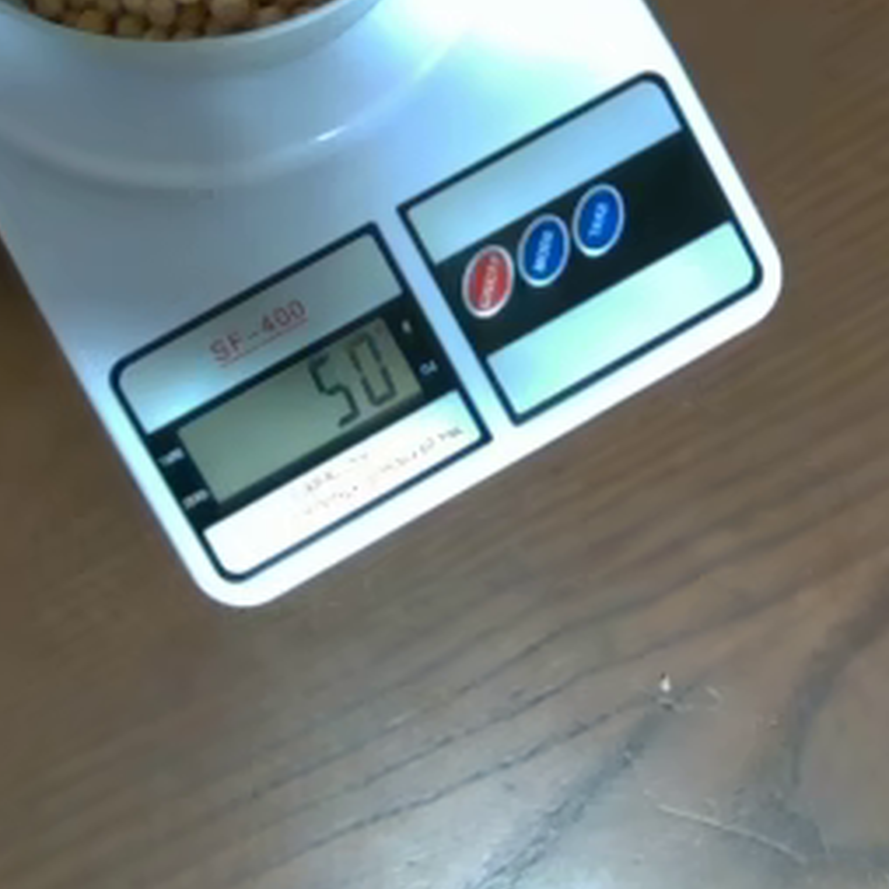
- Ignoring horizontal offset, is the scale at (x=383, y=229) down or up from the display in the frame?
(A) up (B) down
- A
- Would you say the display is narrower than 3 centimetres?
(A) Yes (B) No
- A
